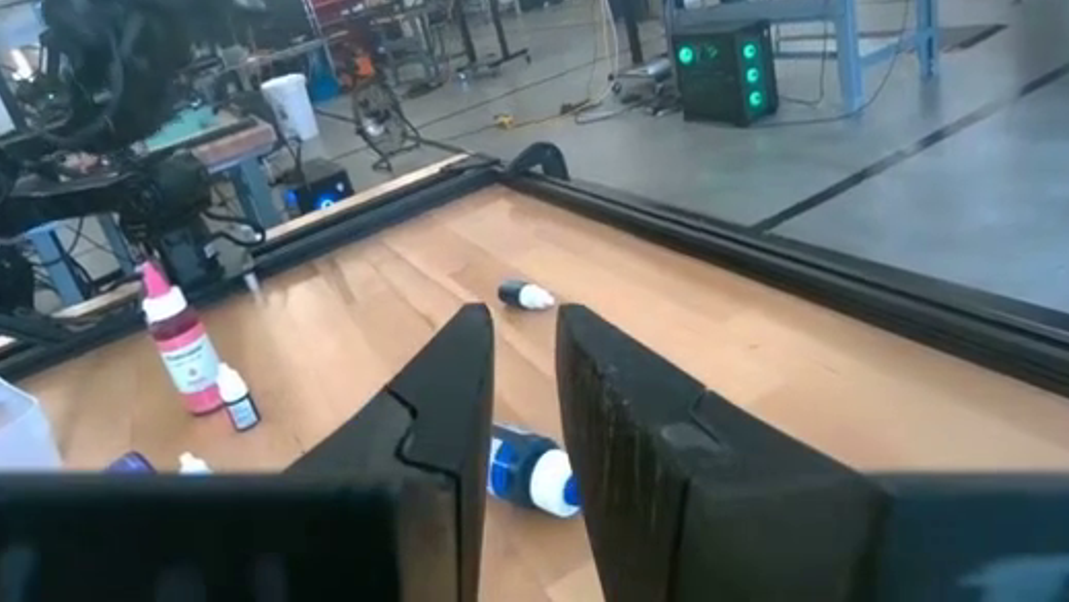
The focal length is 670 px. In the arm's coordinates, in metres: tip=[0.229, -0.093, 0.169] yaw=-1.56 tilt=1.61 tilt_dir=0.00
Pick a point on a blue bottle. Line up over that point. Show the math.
Blue bottle: pixel (530, 475)
Going straight down, the gripper lands: below the image
Error right in the image ~ -0.023 m
Error up in the image ~ 0.161 m
Image right, in the arm's axes = (cos(yaw), sin(yaw)) = (cos(-1.56), sin(-1.56)) = (0.011, -1.000)
Image up, in the arm's axes = (-sin(yaw), cos(yaw)) = (1.000, 0.011)
Move = error right * image right + error up * image up = -0.023 * (0.011, -1.000) + 0.161 * (1.000, 0.011) = (0.161, 0.025) m
Target = tip + move = (0.229, -0.093) + (0.161, 0.025) = (0.390, -0.068) m
Distance to move = sqrt(0.161**2 + 0.025**2) = 0.163 m
Lined up before moving (within 0.02 m)? 0.163 >= 0.02, so no
